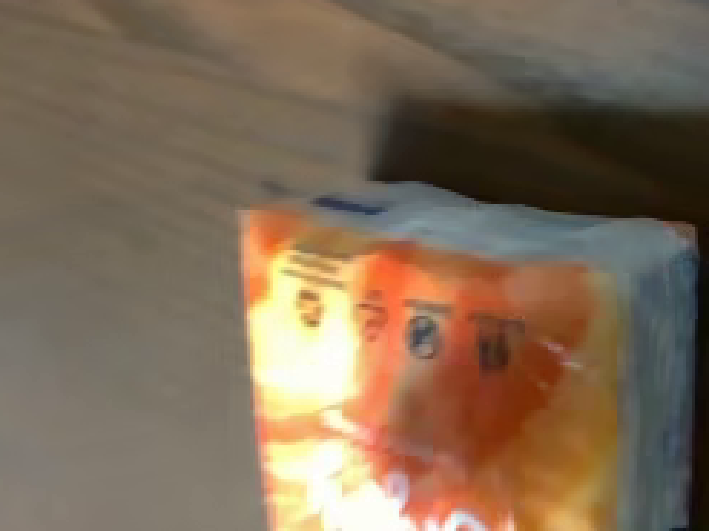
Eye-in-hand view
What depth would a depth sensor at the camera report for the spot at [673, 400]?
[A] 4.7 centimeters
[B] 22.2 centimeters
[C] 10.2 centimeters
C
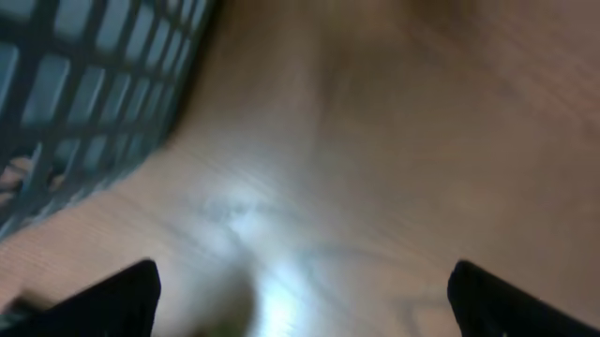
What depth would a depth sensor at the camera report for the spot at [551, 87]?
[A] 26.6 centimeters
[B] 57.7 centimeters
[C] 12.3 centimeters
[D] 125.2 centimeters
A
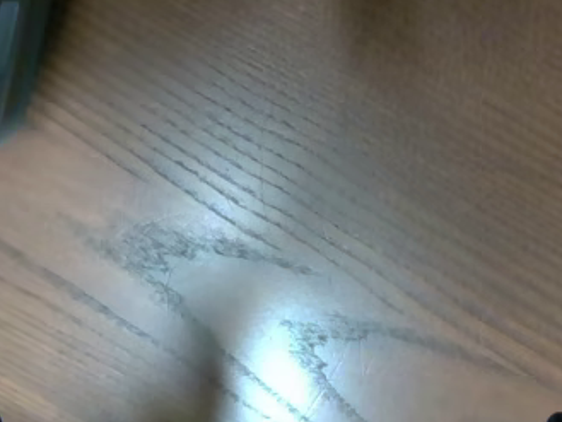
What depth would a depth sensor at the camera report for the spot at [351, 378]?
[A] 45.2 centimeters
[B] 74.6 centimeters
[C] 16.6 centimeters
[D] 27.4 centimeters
D
